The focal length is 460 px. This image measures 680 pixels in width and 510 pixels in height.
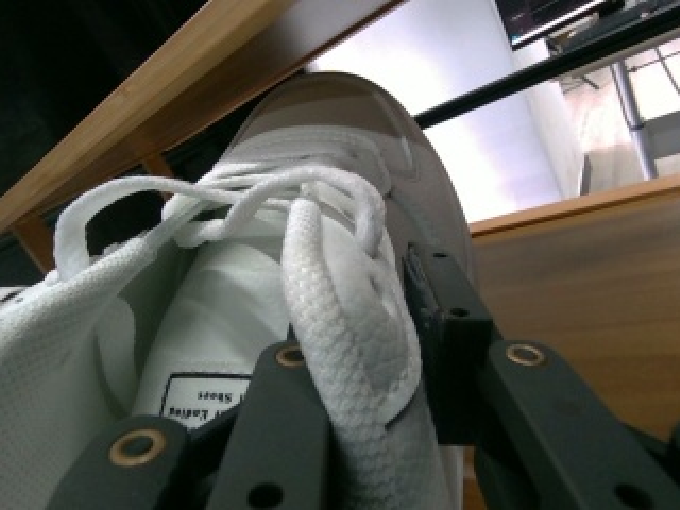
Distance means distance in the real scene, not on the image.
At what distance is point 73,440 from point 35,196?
0.637 feet

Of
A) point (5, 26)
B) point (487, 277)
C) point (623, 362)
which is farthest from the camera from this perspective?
point (5, 26)

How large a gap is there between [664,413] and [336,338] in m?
0.161

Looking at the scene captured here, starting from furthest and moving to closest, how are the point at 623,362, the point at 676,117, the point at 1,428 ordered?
the point at 676,117
the point at 623,362
the point at 1,428

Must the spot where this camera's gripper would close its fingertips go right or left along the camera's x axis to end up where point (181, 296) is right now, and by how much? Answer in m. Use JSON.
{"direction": "left", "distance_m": 0.054}

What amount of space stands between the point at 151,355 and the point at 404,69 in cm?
161.6

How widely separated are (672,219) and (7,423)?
0.309 meters

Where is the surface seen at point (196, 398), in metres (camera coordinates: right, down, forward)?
(-0.032, 0.032, 0.104)

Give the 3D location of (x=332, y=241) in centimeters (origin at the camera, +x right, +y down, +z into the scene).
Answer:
(-0.1, -0.3, 8.4)

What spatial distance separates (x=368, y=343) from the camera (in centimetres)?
7.0

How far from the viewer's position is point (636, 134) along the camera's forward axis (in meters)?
1.518

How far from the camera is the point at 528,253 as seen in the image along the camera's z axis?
0.306 meters

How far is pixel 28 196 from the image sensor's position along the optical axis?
23.8 cm

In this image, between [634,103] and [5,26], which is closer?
[5,26]

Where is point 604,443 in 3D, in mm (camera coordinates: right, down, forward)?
(31, 22, 53)

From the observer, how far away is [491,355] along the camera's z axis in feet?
0.238

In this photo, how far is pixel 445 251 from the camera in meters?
0.111

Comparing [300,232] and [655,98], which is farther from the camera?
[655,98]

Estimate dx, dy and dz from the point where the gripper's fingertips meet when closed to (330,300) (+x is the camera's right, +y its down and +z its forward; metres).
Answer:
(-0.011, 0.001, -0.042)

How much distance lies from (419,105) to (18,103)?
46.71 inches

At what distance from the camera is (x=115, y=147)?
21.4 centimetres

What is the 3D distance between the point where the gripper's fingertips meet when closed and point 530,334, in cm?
15.8

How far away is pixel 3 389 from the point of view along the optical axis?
0.077 meters

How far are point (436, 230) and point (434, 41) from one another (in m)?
1.543

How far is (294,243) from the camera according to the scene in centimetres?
7.9

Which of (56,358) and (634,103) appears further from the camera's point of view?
(634,103)

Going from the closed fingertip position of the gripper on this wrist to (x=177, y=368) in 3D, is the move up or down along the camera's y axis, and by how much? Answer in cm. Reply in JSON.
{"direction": "down", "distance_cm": 2.1}
